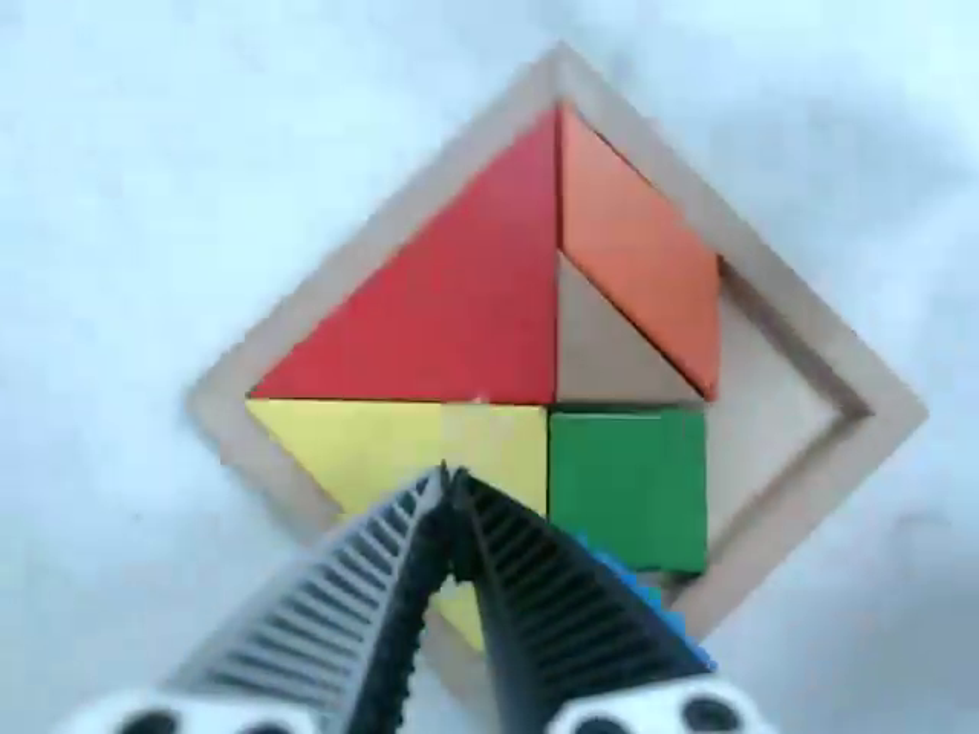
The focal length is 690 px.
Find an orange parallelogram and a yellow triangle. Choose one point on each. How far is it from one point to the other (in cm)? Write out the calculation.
Orange parallelogram: at (643, 246), depth ~ 15.1 cm
Yellow triangle: at (383, 444), depth ~ 15.0 cm
Gap in the image plane ~ 7.1 cm
Depth gap = 15.1 - 15.0 = 0.1 cm
Straight-line distance = sqrt(gap in the image plane**2 + depth gap**2) = sqrt(7.1**2 + 0.1**2) = 7.1 cm
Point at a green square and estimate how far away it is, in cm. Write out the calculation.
Location: (627, 480)
Edges: (627, 407), (627, 566)
Size in the image = 566 - 407 = 159 px
Physical size ~ 3.4 cm
Distance from the camera = focal length * physical size / size in the image = 690 * 3.4 / 159 = 14.8 cm
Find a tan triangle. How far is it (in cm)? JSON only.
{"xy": [604, 350], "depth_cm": 15.1}
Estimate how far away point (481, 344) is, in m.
0.150
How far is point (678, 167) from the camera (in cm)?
15.4
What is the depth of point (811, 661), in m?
0.156
